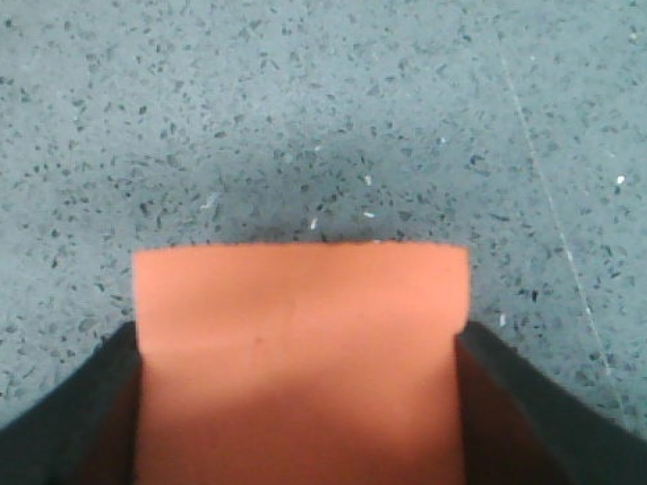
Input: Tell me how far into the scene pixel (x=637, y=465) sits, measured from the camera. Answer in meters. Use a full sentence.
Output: From the viewpoint of this photo, pixel (x=637, y=465) is 0.076 m away.
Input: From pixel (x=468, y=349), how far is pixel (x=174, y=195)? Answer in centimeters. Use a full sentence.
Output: The real-world distance between pixel (x=468, y=349) and pixel (x=174, y=195) is approximately 9.7 cm.
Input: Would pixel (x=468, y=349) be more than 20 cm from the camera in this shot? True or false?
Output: false
